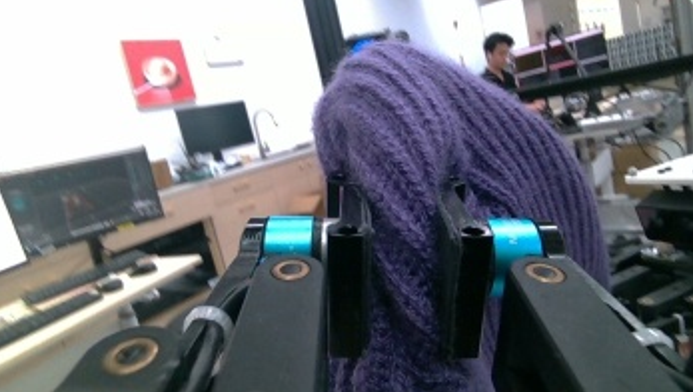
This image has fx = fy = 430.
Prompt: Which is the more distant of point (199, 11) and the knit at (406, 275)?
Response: point (199, 11)

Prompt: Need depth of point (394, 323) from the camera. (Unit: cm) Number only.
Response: 9.3

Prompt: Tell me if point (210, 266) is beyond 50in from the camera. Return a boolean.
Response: true

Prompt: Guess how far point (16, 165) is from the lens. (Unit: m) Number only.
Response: 2.454

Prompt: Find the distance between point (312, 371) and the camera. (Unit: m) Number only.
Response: 0.053

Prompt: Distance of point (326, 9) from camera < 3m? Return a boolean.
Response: true

